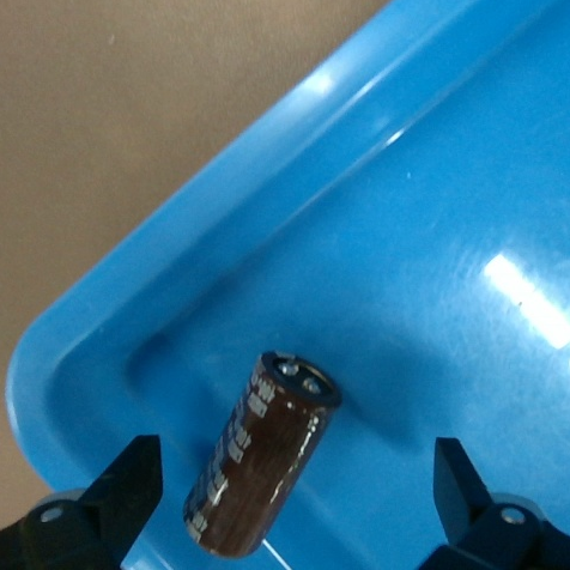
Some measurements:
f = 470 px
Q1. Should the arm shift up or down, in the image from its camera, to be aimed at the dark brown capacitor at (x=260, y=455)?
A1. up

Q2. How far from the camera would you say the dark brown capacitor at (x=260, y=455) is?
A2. 5.4 inches

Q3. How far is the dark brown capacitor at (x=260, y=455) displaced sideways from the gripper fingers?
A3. 0.4 inches to the left

